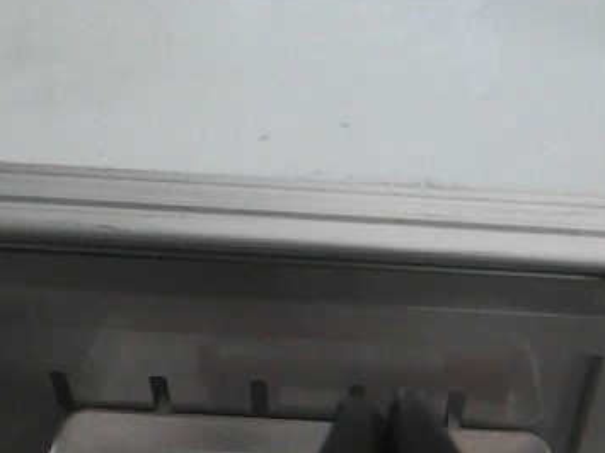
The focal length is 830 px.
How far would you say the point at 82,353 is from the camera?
12.69 inches

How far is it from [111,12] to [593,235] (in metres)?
0.146

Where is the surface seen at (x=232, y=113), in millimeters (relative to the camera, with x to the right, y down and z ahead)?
(-19, -31, 232)

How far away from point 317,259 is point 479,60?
71 mm

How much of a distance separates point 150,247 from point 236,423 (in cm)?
15.2

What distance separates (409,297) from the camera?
10.77 inches

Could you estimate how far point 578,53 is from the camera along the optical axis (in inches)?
8.85

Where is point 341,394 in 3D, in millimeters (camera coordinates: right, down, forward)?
(16, 66, 329)

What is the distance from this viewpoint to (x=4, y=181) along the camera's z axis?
231 millimetres

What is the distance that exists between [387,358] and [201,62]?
0.131 meters

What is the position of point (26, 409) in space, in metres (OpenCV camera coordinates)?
(-0.112, 0.075, 0.355)

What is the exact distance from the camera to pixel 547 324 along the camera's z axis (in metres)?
0.276

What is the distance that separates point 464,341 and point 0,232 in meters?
0.154

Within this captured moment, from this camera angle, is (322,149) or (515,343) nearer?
(322,149)

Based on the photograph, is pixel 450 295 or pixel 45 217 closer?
pixel 45 217

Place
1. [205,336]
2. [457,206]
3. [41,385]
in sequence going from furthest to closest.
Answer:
[41,385] > [205,336] > [457,206]

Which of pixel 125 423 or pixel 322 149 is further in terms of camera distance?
pixel 125 423

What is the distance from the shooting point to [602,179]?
21.6 centimetres

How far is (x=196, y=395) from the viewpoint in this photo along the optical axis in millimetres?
342

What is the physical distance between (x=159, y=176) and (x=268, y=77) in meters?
0.040

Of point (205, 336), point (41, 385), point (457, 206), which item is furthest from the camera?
point (41, 385)

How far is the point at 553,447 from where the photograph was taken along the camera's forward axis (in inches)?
13.11

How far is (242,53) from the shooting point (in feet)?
0.772
